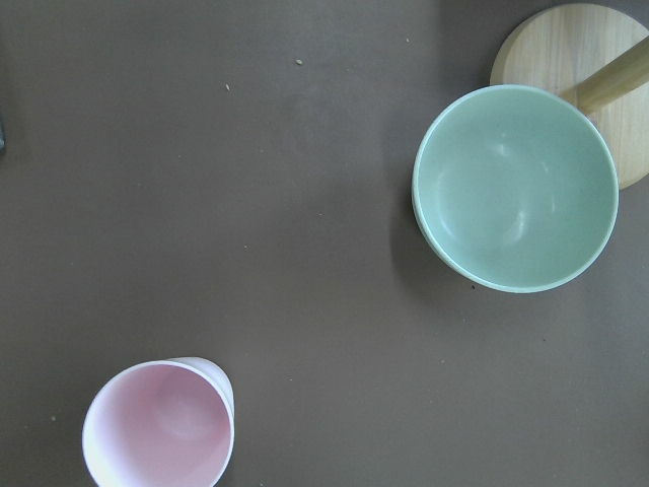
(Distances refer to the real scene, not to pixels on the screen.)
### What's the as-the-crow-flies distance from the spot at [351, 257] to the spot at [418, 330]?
That's roughly 7.2 centimeters.

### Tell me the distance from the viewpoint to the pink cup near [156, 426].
Looks like 31.2 centimeters.

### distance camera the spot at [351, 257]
Depth: 34.2 centimeters.

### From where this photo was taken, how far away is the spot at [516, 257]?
About 33.0 centimeters.

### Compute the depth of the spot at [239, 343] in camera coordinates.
The camera is 33.0 centimeters from the spot at [239, 343].

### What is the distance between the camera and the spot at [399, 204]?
34.8 centimeters.

